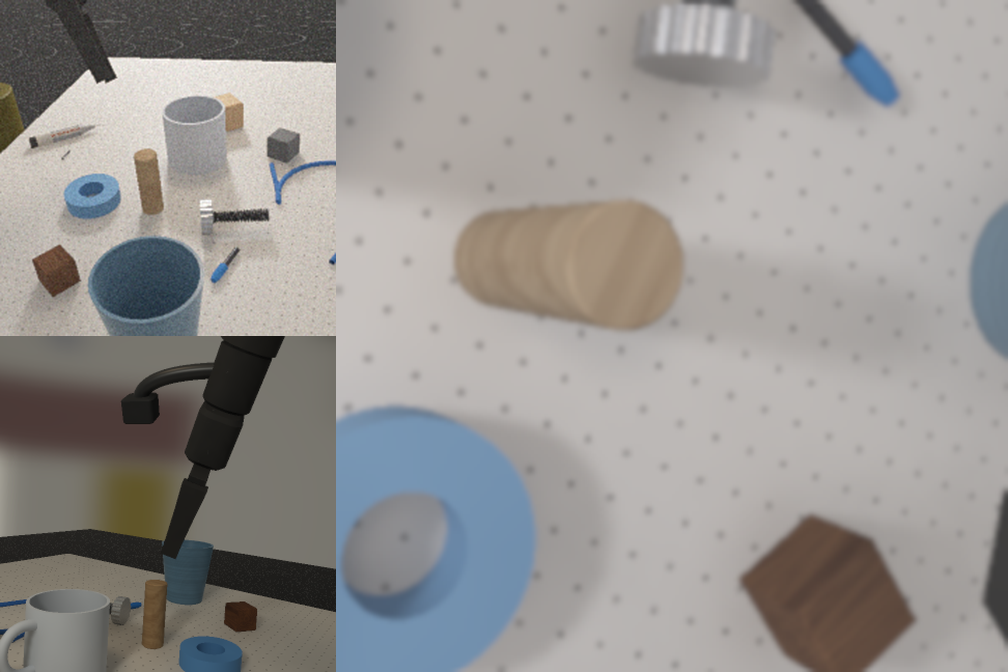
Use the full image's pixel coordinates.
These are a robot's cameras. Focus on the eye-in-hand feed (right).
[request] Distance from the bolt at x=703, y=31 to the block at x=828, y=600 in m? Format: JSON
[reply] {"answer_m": 0.163}
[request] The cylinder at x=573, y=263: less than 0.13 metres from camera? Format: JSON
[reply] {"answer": false}
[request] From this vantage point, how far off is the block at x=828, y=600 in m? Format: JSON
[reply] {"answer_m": 0.293}
